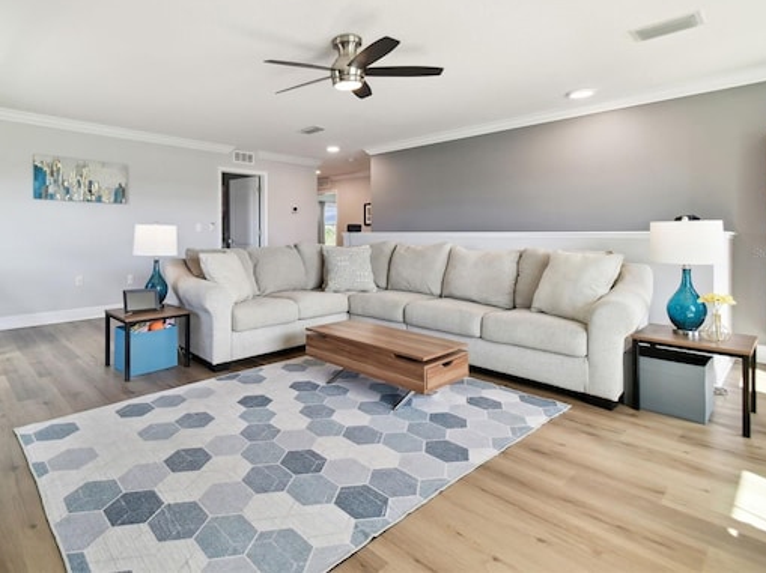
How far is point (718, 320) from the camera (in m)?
2.51
